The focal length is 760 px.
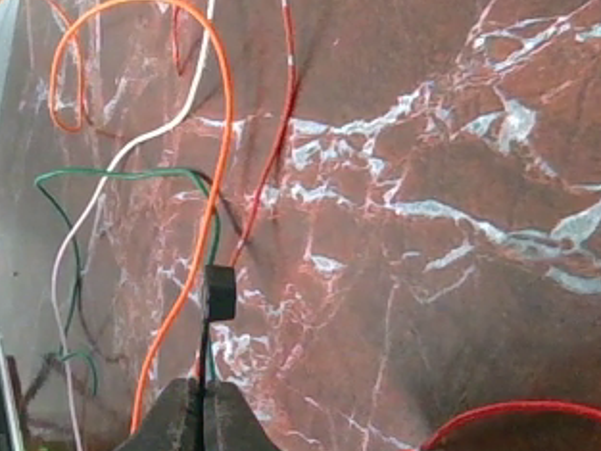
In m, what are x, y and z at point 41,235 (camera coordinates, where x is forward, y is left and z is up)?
(0.422, 0.149, -0.005)

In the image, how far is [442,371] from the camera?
0.143m

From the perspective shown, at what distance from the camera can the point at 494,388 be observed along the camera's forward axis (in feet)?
0.432

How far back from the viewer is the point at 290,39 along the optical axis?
0.203 meters

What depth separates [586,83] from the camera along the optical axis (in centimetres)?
12.5

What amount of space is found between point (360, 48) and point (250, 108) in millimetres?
50

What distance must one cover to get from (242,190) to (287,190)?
2.4cm

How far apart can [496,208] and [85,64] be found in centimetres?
28.7

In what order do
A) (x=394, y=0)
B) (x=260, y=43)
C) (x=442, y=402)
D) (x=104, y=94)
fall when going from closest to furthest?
1. (x=442, y=402)
2. (x=394, y=0)
3. (x=260, y=43)
4. (x=104, y=94)

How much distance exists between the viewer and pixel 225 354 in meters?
0.215

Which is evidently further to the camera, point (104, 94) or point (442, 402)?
point (104, 94)

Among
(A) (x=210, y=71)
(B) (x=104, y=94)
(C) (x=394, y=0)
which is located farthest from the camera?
(B) (x=104, y=94)

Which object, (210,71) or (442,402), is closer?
(442,402)

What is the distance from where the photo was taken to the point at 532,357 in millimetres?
126

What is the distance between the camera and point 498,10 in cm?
14.3

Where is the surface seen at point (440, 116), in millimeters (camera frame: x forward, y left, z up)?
(152, -26, 21)

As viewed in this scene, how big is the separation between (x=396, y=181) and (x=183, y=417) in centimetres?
7.1

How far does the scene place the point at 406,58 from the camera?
0.163 m

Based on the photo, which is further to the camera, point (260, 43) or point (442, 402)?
point (260, 43)

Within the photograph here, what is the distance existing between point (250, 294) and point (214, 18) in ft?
0.312

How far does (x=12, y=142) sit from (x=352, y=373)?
42.3cm

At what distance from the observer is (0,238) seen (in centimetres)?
52.8

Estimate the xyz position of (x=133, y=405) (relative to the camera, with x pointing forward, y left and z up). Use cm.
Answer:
(27.3, 6.3, -6.8)
